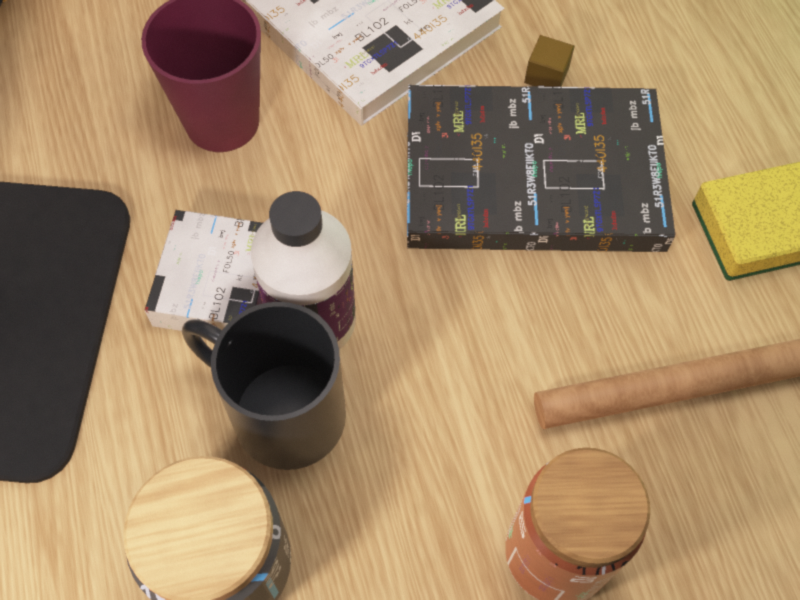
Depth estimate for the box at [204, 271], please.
About 0.678 m.
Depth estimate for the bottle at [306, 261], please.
About 0.581 m.
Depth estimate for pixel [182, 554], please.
About 0.527 m.
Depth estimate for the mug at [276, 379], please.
About 0.668 m.
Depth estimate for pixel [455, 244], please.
About 0.713 m.
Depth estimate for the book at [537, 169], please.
About 0.722 m.
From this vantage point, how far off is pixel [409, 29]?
About 0.782 m.
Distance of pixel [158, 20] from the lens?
About 0.693 m.
